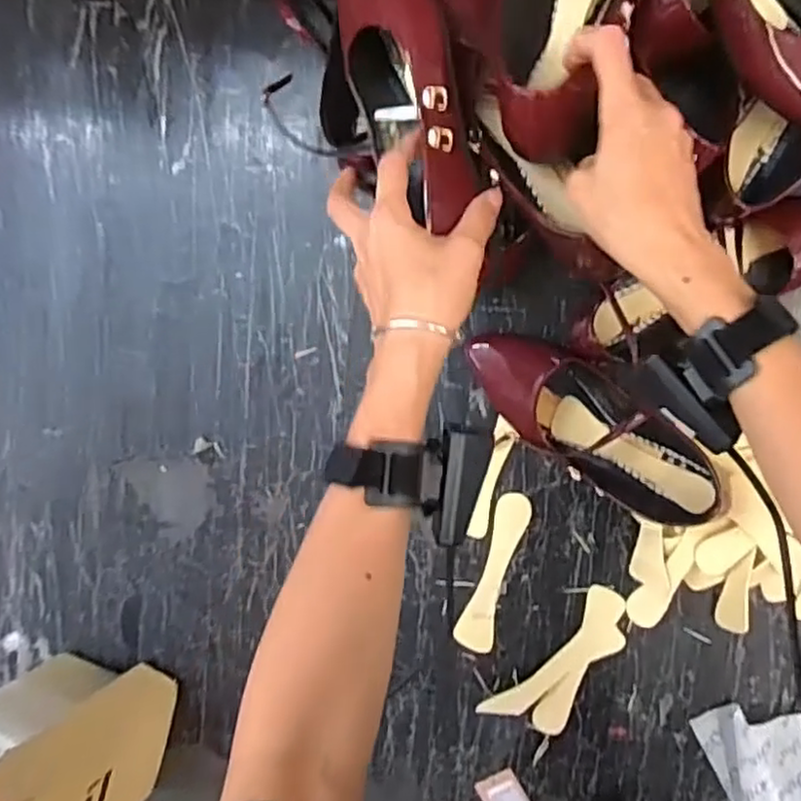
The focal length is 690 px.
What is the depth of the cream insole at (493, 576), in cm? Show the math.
Opposite edges: (517, 492), (470, 651)
True span across the line of sight ≈ 14.8 cm
Span in the image = √((517 - 470)² + (651 - 492)²) = 166 px
Depth = focal length × true span / span in the image = 690 × 14.8 / 166 = 61.5 cm
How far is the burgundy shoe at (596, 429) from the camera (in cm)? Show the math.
Opposite edges: (473, 337), (726, 505)
True span across the line of sight ≈ 24.6 cm
Span in the image = √((726 - 473)² + (505 - 337)²) = 304 px
Depth = focal length × true span / span in the image = 690 × 24.6 / 304 = 55.8 cm
